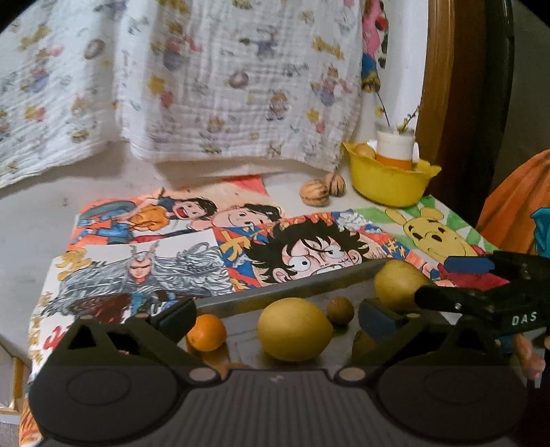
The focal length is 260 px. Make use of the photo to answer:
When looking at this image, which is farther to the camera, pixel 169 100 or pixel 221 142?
pixel 221 142

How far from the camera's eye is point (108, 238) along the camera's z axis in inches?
12.87

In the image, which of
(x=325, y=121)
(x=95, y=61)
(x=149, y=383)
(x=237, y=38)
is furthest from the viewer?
(x=325, y=121)

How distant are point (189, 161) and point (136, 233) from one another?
0.528 feet

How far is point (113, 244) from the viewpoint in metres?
0.320

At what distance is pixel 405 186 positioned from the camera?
1.470 feet

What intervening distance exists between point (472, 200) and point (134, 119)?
87.5cm

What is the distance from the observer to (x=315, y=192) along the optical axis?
45.4cm

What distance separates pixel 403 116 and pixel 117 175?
0.692 m

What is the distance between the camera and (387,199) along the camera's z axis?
0.482 meters

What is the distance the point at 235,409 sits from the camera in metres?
0.045

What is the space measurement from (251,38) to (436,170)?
447 millimetres

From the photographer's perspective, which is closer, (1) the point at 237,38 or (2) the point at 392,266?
(2) the point at 392,266

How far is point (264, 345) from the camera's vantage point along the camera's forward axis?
0.198 metres

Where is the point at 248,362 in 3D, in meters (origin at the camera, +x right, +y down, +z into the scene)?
(-0.026, 0.110, 0.207)

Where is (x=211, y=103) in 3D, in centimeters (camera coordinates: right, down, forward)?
(-11.3, -23.0, 38.2)

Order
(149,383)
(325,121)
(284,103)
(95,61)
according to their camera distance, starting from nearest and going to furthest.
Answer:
1. (149,383)
2. (95,61)
3. (284,103)
4. (325,121)

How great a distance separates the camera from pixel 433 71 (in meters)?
0.428

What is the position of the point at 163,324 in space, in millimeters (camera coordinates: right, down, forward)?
(-51, 38, 100)

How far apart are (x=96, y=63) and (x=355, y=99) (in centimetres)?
50.3

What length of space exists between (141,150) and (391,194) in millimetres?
460

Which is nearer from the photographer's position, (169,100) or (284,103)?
(169,100)

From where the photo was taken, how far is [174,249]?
33.0 centimetres
